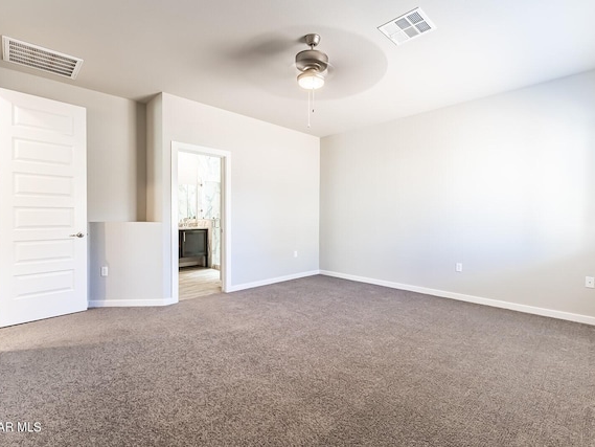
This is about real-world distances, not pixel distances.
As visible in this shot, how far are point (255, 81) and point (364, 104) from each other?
156 centimetres

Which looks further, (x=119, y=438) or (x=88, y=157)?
(x=88, y=157)

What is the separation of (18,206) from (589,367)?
17.7 feet

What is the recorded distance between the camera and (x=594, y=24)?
2472mm

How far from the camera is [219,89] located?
3837 millimetres

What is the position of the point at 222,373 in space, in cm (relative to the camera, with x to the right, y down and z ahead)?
(-55, 109, 228)

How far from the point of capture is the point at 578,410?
1.82 meters

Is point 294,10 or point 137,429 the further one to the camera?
point 294,10

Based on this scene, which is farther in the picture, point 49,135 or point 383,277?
point 383,277

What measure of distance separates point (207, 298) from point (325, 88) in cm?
316

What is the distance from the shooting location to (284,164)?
5510mm

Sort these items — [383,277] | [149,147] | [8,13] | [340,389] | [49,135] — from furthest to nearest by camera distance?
[383,277] → [149,147] → [49,135] → [8,13] → [340,389]

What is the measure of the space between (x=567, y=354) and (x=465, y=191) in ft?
7.39

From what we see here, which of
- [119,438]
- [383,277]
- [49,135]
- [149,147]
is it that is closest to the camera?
[119,438]

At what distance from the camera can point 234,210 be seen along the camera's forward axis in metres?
4.81

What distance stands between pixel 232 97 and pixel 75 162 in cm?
201

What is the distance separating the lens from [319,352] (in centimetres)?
262

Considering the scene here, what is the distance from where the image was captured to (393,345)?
275cm

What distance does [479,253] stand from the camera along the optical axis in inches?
161

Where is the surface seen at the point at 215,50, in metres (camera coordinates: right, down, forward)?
(-0.77, -1.63, 2.94)

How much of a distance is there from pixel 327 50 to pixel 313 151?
3.14 metres

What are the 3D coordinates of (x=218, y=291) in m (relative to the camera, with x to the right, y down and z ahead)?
(-1.21, 1.03, 4.74)

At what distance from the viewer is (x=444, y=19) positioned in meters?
2.41
